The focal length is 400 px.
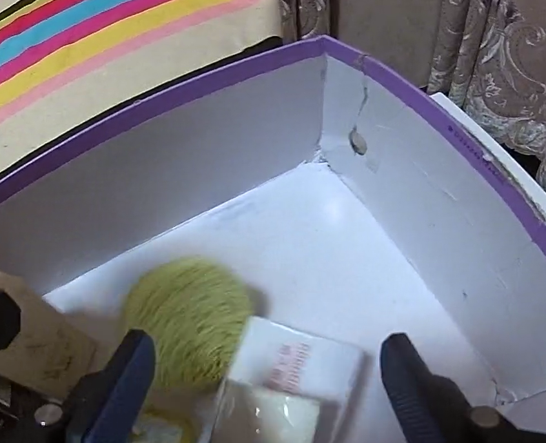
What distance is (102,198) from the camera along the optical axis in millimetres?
238

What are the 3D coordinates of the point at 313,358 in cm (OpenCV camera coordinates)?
(2.2, 7.3, 20.1)

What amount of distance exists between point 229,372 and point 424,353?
12.3 centimetres

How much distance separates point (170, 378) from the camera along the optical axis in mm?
222

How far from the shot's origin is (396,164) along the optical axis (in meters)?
0.238

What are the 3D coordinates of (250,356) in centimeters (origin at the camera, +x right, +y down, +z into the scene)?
(-1.2, 7.2, 20.4)

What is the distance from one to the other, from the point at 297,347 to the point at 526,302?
0.405 ft

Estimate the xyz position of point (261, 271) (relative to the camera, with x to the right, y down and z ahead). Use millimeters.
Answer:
(-8, 34, 271)

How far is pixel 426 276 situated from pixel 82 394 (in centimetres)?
22.6

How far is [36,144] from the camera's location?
212 mm

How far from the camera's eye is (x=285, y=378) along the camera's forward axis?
19.6 centimetres

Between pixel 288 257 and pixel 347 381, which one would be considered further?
pixel 288 257

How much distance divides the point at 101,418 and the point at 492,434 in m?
0.083

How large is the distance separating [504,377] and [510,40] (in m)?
0.697

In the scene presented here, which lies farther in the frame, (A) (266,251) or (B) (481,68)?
(B) (481,68)

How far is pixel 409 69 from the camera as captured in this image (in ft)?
2.943

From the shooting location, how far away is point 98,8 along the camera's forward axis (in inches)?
12.45

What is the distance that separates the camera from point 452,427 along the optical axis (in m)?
0.069

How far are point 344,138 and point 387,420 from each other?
191 mm

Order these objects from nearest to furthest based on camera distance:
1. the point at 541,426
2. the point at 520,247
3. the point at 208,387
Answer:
the point at 541,426 < the point at 520,247 < the point at 208,387

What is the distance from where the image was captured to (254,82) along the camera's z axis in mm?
228

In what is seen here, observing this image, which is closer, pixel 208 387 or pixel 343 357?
pixel 343 357

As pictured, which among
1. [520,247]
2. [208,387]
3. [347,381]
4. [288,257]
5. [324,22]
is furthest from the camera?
[324,22]
